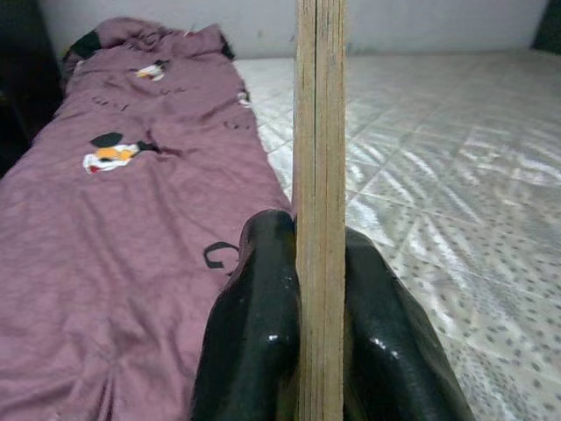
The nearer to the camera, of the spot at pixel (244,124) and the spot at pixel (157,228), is the spot at pixel (157,228).
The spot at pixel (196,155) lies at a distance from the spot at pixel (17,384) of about 38 centimetres.
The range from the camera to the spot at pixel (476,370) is 31 centimetres.
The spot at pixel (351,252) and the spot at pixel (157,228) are 40 centimetres apart.
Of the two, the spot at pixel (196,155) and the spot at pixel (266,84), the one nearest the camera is the spot at pixel (196,155).
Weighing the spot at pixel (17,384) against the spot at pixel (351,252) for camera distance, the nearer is the spot at pixel (351,252).
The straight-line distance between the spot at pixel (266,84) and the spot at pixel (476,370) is 88 centimetres.
